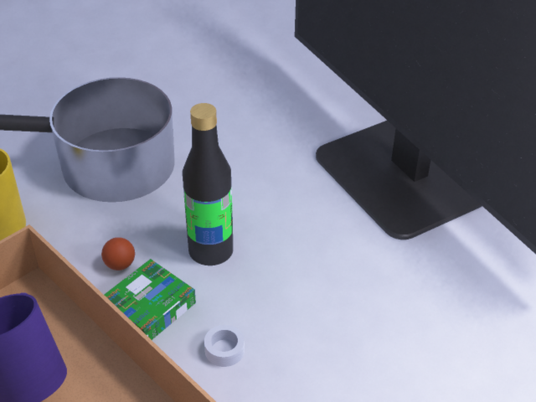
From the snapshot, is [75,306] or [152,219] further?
[152,219]

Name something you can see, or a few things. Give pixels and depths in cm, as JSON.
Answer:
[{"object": "pot", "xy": [109, 127], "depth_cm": 131.8}, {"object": "box", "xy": [152, 297], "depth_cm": 104.6}]

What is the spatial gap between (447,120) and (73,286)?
511mm

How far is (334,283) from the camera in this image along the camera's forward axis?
1.102 metres

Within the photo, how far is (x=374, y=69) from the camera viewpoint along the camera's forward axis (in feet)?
3.930

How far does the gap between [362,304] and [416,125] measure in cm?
25.8

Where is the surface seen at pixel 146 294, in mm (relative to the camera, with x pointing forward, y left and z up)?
(1050, 149, -114)

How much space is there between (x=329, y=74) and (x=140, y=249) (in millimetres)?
487

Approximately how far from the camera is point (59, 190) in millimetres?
1225

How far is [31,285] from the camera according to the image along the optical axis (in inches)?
43.00

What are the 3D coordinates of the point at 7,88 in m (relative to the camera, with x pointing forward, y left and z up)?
(1.403, 0.425, 0.184)

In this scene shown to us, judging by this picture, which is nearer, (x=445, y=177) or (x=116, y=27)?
(x=445, y=177)

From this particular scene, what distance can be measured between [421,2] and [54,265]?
0.555 meters

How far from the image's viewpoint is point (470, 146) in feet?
3.504

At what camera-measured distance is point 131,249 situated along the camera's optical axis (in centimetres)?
109.8

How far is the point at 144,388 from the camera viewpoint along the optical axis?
98.1 cm

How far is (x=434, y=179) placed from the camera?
4.047 feet

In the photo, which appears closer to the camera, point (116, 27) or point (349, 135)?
point (349, 135)
